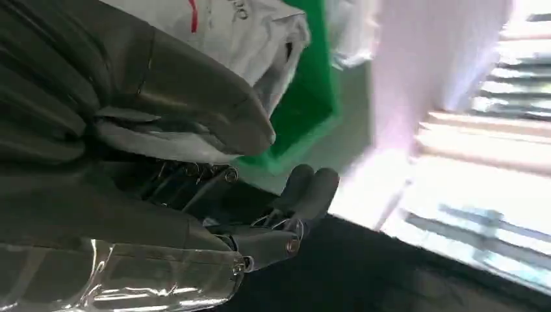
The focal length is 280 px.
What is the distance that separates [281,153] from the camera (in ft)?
2.530

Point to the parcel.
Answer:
(253, 29)
